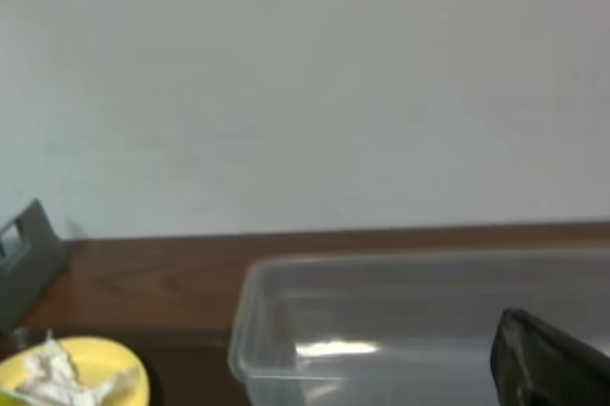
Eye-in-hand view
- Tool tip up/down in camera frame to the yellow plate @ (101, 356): down
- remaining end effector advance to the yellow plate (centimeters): 29.0
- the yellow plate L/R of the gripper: left
